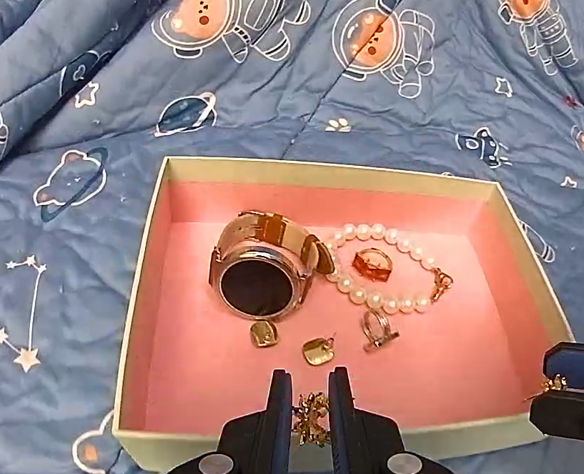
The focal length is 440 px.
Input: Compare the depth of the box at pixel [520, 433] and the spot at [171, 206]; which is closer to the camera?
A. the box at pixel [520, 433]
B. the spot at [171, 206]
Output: A.
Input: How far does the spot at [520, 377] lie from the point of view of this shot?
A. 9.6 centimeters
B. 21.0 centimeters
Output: B.
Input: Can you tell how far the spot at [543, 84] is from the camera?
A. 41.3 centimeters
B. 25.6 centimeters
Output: A.
